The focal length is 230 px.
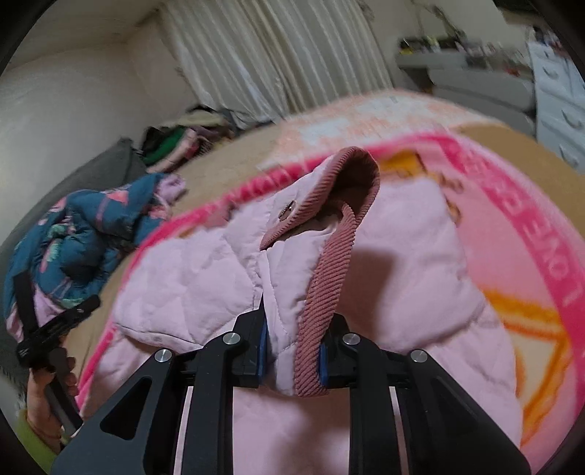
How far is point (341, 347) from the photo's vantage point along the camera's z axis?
0.074 m

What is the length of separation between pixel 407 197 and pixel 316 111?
1.197 meters

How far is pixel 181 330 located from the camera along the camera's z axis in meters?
0.180

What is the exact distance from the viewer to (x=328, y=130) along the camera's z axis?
29.08 inches

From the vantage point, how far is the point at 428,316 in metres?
0.133

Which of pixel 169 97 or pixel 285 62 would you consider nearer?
pixel 285 62

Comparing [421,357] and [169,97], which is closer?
[421,357]

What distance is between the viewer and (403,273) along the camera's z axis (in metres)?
0.158

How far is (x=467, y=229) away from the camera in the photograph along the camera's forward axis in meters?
0.207

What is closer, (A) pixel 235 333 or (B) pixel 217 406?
(B) pixel 217 406

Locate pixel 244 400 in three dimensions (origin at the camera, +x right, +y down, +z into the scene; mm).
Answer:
(-41, 139, 155)

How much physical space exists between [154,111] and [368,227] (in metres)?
2.931

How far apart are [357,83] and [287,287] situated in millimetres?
2553

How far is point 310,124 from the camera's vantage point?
36.38 inches

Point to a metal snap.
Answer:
(287,212)

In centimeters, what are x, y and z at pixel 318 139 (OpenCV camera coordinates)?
(9.0, -33.7, 69.5)

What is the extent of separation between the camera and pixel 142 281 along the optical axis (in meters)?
0.294

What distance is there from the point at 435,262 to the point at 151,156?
2157mm
